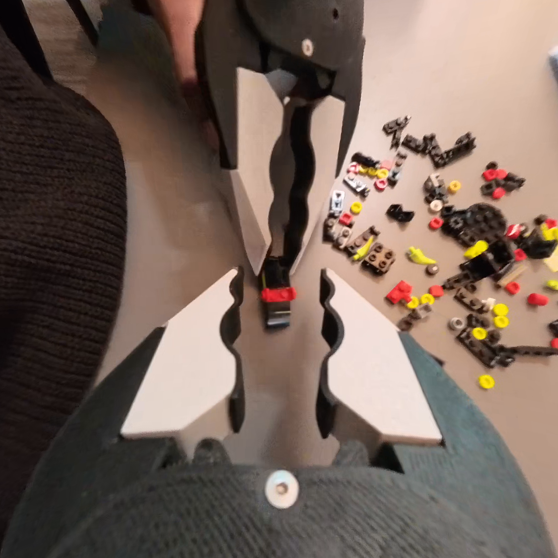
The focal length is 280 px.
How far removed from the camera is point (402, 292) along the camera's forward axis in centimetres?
18.6

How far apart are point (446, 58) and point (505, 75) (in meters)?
0.05

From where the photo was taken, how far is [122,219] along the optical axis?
183 millimetres

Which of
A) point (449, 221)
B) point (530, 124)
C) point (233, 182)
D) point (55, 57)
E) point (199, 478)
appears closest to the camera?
point (199, 478)

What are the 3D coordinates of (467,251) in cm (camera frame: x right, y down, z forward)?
(13.6, -1.9, 20.1)

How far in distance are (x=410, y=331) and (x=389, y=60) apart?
9.26 inches

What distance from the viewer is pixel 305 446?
0.526 ft

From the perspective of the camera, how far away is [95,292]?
6.39 inches

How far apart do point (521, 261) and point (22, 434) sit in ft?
1.06

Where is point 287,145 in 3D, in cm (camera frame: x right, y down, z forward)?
(0.6, -8.4, 18.3)

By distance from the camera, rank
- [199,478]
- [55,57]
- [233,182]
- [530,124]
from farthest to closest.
1. [55,57]
2. [530,124]
3. [233,182]
4. [199,478]

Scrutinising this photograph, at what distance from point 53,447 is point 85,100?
0.790 feet

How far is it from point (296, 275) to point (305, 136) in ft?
0.27

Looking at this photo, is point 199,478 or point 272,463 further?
point 272,463

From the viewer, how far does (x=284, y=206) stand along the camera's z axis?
0.21 metres

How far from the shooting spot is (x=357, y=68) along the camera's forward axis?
161mm

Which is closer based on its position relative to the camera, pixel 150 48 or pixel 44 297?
pixel 44 297

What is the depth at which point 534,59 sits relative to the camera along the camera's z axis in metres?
0.26

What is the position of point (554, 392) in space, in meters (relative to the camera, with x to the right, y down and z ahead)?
(0.177, 0.073, 0.173)

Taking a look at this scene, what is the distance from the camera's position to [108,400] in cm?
6.8

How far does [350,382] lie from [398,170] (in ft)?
0.63

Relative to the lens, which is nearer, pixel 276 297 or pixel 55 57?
pixel 276 297

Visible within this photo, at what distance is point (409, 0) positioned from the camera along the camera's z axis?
27.7 cm
